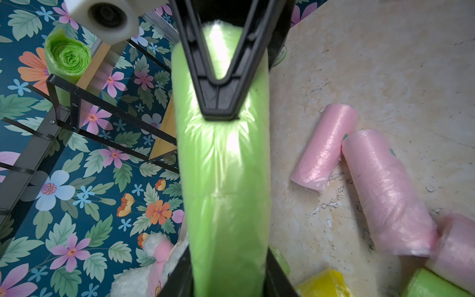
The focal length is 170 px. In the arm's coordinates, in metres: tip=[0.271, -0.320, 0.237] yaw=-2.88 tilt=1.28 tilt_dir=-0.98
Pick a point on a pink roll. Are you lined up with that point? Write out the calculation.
Pink roll: pixel (401, 225)
Spot straight below the gripper: (355, 268)
Gap right in the picture ≈ 0.068 m
Gap up in the picture ≈ 0.028 m
Picture right, in the arm's axes = (cos(yaw), sin(yaw)) = (cos(-2.88), sin(-2.88)) = (-0.966, -0.259)
Picture up, in the arm's axes = (-sin(yaw), cos(yaw)) = (0.259, -0.966)
Move = gap right * picture right + gap up * picture up = 0.068 * (-0.966, -0.259) + 0.028 * (0.259, -0.966) = (-0.058, -0.045) m
Goal = tip + move = (0.271, -0.320) + (-0.058, -0.045) = (0.213, -0.365) m
Length of the move = sqrt((-0.058)^2 + (-0.045)^2) = 0.073 m
Lined up (within 0.02 m)? 0.073 >= 0.02, so no
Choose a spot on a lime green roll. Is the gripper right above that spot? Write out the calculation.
Lime green roll: pixel (424, 288)
Spot straight below the gripper: (355, 268)
Gap right in the picture ≈ 0.057 m
Gap up in the picture ≈ -0.018 m
Picture right, in the arm's axes = (cos(yaw), sin(yaw)) = (cos(-2.88), sin(-2.88)) = (-0.966, -0.259)
Picture up, in the arm's axes = (-sin(yaw), cos(yaw)) = (0.259, -0.966)
Move = gap right * picture right + gap up * picture up = 0.057 * (-0.966, -0.259) + (-0.018) * (0.259, -0.966) = (-0.060, 0.003) m
Goal = tip + move = (0.271, -0.320) + (-0.060, 0.003) = (0.211, -0.317) m
Length of the move = sqrt((-0.060)^2 + 0.003^2) = 0.060 m
Lined up (within 0.02 m)? 0.060 >= 0.02, so no
